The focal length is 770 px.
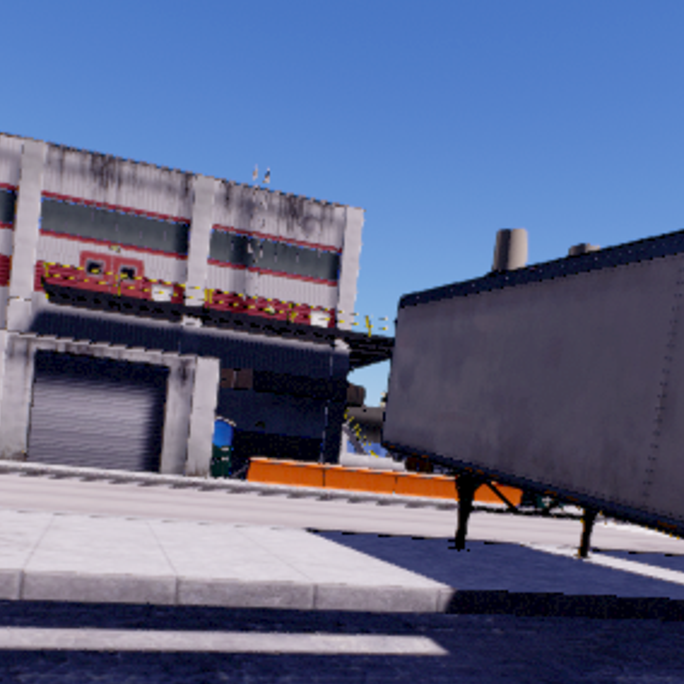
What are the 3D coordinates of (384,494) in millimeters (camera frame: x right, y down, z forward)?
(1792, 6547, 31784)

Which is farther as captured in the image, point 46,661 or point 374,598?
point 374,598

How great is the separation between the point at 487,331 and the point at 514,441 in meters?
1.89

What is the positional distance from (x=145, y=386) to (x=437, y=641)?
85.3ft

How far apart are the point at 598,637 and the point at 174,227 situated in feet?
117

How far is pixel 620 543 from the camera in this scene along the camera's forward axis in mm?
19855

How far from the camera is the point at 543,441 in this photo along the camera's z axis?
918cm

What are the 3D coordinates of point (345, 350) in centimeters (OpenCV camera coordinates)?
(23, 71, 4212)

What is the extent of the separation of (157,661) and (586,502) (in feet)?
15.7

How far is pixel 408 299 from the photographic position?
14.3 metres

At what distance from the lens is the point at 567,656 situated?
23.1 ft

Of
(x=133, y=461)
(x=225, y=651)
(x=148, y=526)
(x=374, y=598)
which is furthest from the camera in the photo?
(x=133, y=461)

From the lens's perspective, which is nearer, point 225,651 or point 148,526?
point 225,651

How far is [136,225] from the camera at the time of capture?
40025 mm

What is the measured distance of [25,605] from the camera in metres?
6.81

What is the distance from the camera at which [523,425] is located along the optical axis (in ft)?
31.8

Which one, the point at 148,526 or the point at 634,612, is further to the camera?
the point at 148,526

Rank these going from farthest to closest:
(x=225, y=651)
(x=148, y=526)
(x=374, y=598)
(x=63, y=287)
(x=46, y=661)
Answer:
1. (x=63, y=287)
2. (x=148, y=526)
3. (x=374, y=598)
4. (x=225, y=651)
5. (x=46, y=661)

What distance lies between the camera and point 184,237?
40677 mm

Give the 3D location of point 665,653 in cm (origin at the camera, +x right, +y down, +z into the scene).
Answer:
(338, 325, 751)

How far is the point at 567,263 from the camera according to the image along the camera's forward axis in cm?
946

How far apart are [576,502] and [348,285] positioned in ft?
114

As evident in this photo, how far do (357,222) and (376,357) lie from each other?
26.8 feet
